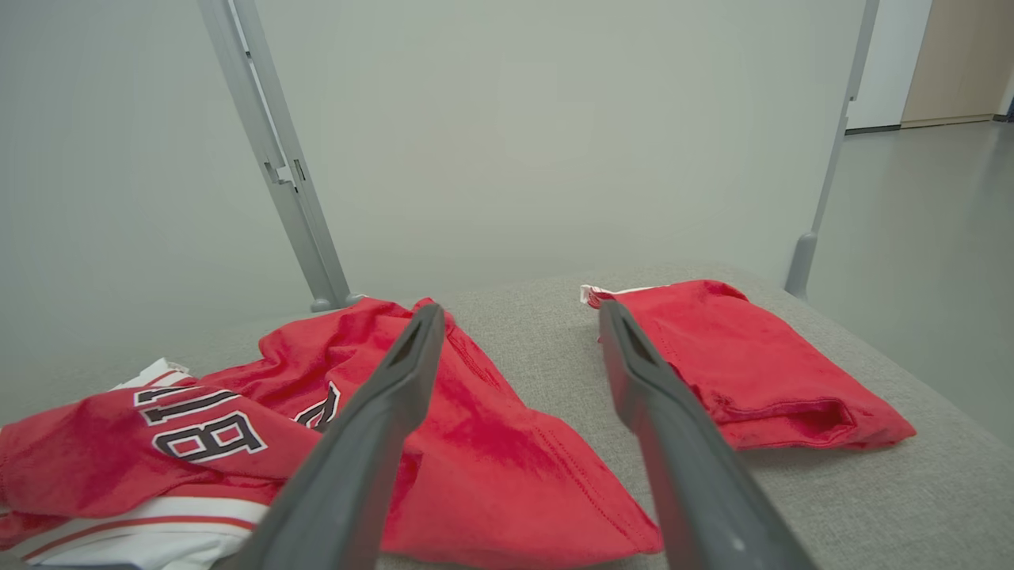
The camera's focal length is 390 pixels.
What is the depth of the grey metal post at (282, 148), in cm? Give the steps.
Physical span ≈ 7.8 cm
Edges: (256, 158), (299, 143)
Span in the image = √((299 - 256)² + (158 - 143)²) = 46 px
Depth = focal length · physical span / span in the image = 390 · 7.8 / 46 = 66.1 cm
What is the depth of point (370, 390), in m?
0.08
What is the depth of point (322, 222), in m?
0.71
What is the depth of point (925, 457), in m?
0.23
